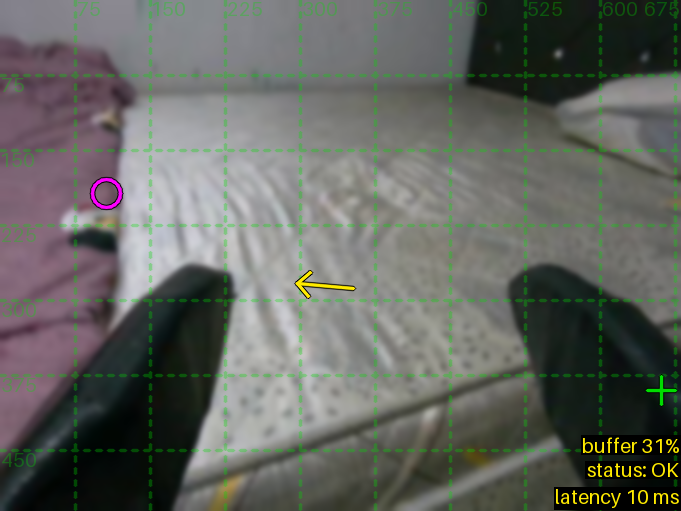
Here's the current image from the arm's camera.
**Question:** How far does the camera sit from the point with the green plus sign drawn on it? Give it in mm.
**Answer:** 61 millimetres

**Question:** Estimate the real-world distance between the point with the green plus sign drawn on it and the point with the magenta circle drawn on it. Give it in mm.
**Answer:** 665 millimetres

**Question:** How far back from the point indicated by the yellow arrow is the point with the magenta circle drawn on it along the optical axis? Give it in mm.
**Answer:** 157 millimetres

